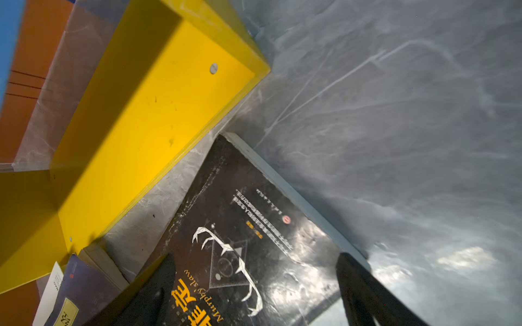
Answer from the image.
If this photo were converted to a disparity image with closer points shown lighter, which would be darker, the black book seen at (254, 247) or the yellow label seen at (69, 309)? the yellow label
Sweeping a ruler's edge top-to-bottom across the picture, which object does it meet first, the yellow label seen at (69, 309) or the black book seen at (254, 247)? the black book
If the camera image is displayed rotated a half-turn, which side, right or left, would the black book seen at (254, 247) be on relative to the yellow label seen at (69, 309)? left
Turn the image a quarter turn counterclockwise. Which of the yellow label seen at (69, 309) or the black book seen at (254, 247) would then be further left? the black book
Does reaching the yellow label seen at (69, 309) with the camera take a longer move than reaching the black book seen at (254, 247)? yes
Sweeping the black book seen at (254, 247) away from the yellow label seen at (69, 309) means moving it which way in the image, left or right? right
